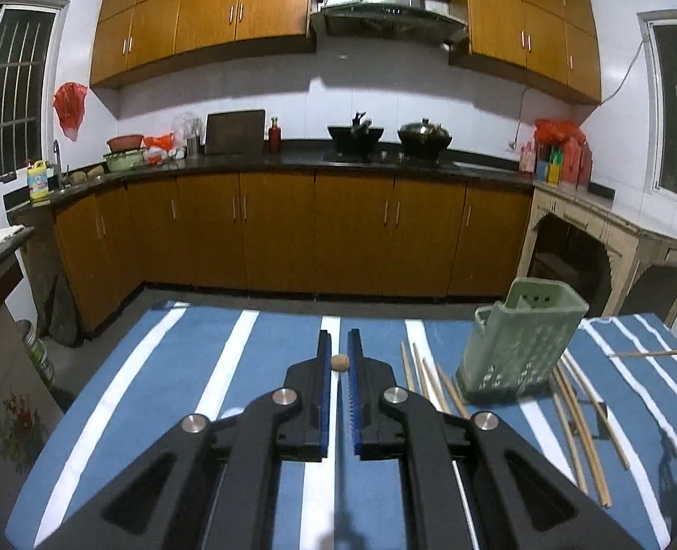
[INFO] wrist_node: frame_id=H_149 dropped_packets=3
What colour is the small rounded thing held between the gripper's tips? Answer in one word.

Tan

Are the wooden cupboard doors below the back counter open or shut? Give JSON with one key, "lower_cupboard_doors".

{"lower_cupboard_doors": "shut"}

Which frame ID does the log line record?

H_149

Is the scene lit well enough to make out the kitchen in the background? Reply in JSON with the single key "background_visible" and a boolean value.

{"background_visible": true}

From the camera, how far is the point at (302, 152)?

1.61 m

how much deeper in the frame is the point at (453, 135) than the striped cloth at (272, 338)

1.28 m

